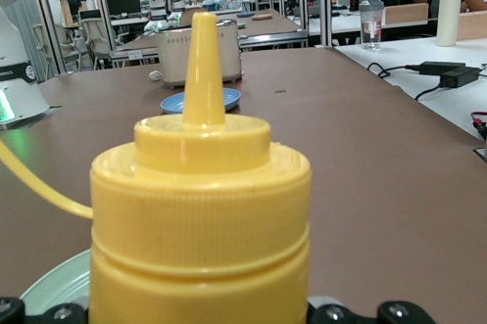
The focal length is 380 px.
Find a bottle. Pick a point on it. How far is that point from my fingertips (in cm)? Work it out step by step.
Where the fingertips would meet: at (215, 275), depth ≈ 16.4 cm
Bottle: at (200, 267), depth ≈ 8.0 cm
Ahead = object depth − fingertip depth = 8.0 − 16.4 = -8.4 cm
Right of the fingertips ≈ 0.2 cm
Down from the fingertips ≈ -3.2 cm
Total distance = √(ahead² + right² + down²) = √((-8.4)² + 0.2² + (-3.2)²) = 9.0 cm
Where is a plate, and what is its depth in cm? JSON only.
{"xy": [171, 104], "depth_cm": 93.5}
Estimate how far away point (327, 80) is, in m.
1.08
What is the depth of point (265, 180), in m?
0.09
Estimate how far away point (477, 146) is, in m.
0.59
